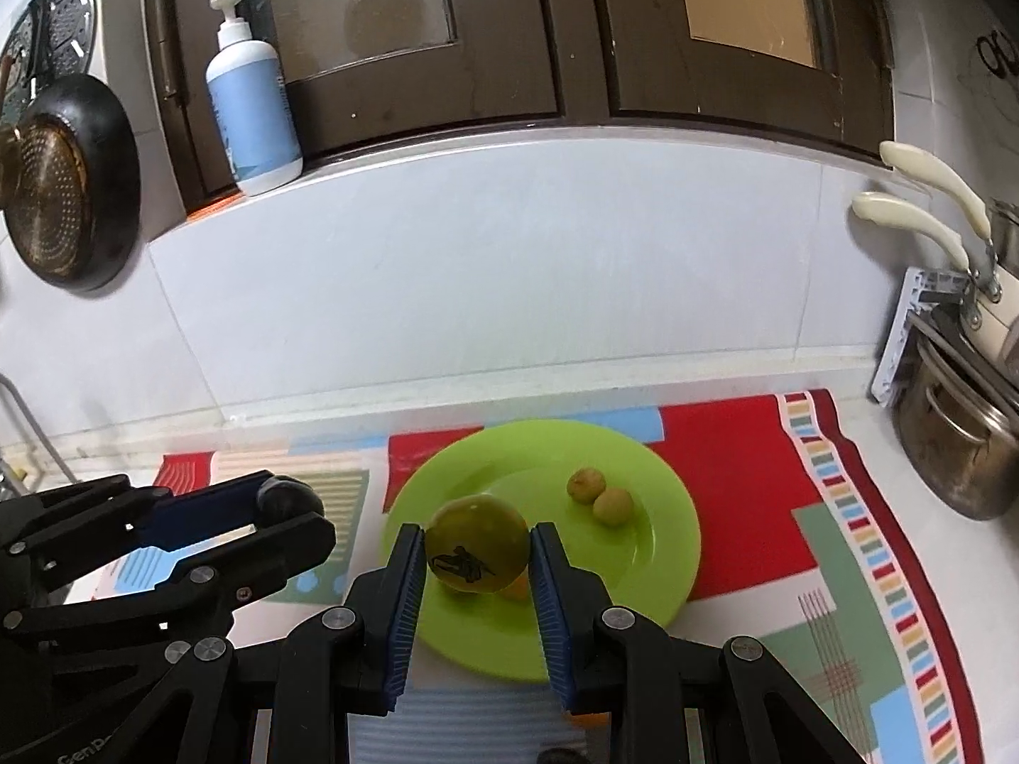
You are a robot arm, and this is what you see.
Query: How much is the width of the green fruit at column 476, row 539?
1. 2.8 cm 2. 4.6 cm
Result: 1.
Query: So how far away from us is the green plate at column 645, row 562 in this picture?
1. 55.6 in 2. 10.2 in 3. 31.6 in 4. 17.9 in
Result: 2.
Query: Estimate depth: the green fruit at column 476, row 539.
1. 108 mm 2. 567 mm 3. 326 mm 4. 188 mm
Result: 1.
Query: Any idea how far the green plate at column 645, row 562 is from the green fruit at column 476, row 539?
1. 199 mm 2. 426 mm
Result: 1.
